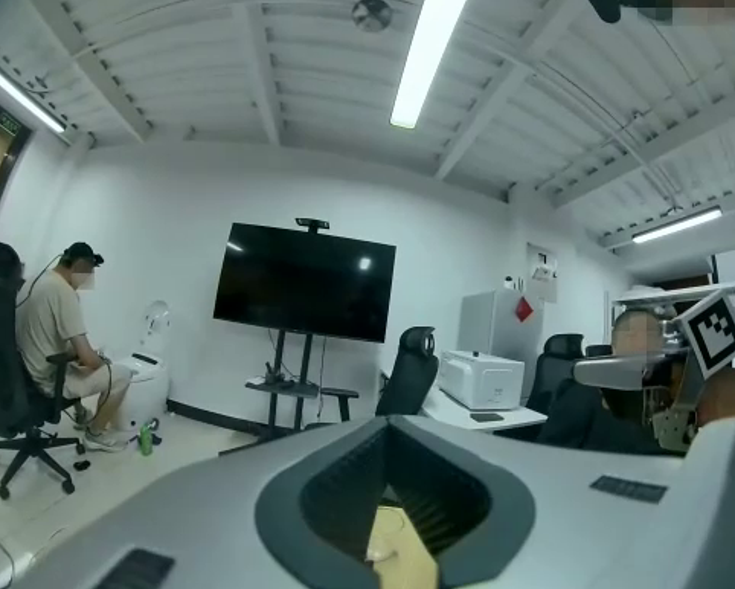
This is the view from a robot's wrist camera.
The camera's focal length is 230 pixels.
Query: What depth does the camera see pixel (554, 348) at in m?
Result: 1.80
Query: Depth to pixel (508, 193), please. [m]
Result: 3.22
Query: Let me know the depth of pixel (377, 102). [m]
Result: 2.26
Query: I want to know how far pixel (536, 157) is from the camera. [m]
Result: 2.42
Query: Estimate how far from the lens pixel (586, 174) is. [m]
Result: 2.29
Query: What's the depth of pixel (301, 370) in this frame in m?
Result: 2.18
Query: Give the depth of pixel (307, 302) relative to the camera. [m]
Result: 2.05
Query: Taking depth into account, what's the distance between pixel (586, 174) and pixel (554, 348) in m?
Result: 2.80
